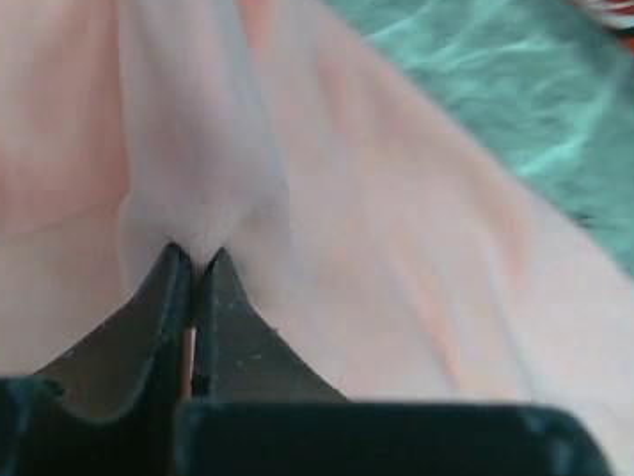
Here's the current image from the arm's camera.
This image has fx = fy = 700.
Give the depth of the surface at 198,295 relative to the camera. 11.9 centimetres
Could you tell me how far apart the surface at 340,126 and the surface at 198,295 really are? 15.3 centimetres
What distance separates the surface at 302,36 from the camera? 24.0 centimetres
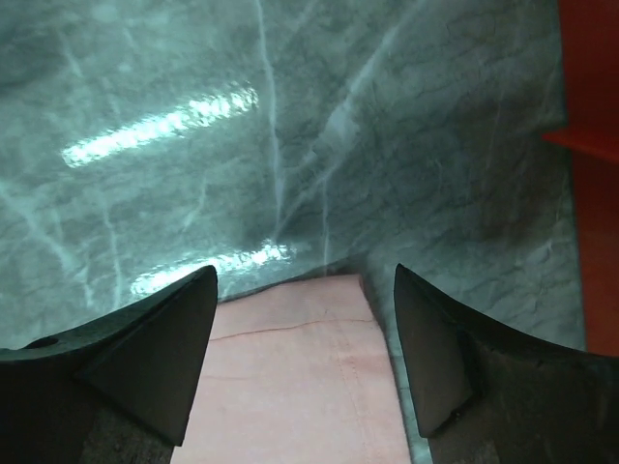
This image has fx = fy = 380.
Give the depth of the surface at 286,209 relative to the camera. 16.4 centimetres
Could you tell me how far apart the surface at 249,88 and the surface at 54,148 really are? 8.7 centimetres
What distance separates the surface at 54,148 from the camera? 15.8 centimetres
